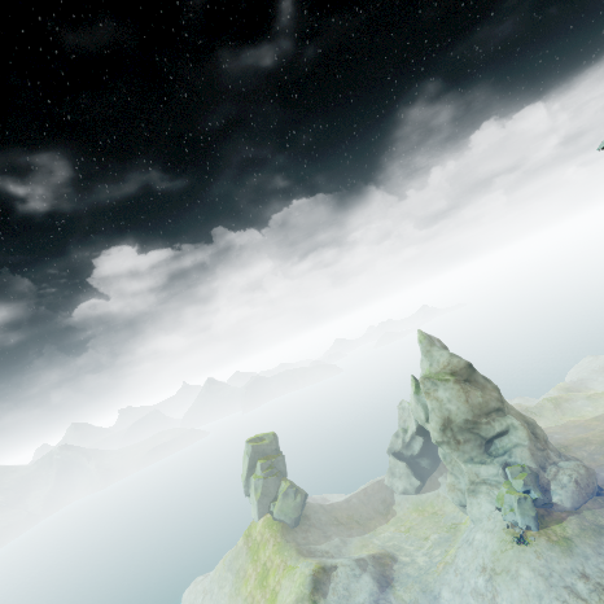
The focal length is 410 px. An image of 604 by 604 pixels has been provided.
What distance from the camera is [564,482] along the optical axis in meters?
54.7

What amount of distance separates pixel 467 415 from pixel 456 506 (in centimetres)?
1613

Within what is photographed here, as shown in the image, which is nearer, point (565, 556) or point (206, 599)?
point (565, 556)

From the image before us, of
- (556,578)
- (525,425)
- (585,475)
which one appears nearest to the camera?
(556,578)

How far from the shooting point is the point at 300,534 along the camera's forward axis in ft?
237

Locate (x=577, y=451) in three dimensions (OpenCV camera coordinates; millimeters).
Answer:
(48172, 26343, 70046)

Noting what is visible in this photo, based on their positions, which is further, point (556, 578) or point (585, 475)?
point (585, 475)

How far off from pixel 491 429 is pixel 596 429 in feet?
98.2

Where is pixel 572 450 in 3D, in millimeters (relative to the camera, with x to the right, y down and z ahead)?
(47798, 26411, 70860)

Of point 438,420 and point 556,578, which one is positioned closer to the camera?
point 556,578

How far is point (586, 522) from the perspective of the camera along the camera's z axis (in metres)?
50.6

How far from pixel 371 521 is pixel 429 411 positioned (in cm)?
2800

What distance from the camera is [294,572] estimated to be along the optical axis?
62439 millimetres

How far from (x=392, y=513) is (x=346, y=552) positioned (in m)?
12.8

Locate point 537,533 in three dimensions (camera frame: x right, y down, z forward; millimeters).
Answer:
(29977, 29540, 50290)

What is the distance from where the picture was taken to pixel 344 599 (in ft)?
181

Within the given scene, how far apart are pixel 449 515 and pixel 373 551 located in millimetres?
14924

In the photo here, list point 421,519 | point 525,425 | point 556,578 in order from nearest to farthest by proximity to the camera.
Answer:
point 556,578
point 525,425
point 421,519

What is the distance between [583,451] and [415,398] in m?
30.1

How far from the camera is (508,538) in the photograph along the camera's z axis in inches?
2007

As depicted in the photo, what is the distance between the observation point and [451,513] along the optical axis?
2714 inches

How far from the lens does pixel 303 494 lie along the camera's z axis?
76415mm

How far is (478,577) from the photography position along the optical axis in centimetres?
5015
